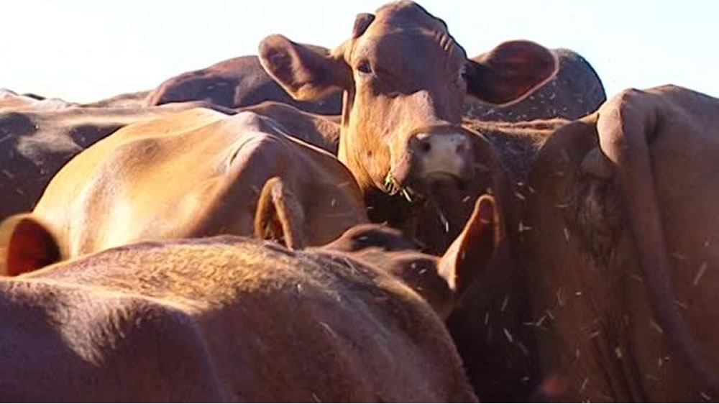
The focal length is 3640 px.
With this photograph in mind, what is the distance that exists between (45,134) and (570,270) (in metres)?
5.82

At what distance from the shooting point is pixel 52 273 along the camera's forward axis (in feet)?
23.3

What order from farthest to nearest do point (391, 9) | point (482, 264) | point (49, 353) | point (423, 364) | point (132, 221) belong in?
point (391, 9) > point (132, 221) > point (482, 264) > point (423, 364) > point (49, 353)

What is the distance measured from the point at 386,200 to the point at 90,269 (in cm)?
800

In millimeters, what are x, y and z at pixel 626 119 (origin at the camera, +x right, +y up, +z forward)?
(1032, 318, 14055)

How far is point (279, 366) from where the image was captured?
693 cm

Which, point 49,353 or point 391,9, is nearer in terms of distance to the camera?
point 49,353

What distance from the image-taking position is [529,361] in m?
13.9

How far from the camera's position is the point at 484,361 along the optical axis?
13.9m

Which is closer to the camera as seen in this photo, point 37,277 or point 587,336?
point 37,277

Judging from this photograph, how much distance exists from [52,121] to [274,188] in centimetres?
875

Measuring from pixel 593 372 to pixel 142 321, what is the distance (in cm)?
789

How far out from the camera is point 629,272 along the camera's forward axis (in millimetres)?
13734

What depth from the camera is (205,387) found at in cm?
613

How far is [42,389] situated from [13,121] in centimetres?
1419

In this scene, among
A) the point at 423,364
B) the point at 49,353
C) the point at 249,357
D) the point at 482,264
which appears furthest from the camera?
the point at 482,264

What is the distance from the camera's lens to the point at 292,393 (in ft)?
22.8

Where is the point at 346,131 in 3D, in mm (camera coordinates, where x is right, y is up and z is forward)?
(-59, 313, 16219)

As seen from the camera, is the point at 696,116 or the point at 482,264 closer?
the point at 482,264

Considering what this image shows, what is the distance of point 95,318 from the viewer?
5.91 metres

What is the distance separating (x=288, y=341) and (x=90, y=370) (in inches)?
57.2

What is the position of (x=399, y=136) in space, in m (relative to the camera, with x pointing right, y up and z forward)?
(0.16, 0.26, 14.67)

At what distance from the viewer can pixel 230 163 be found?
13.0m
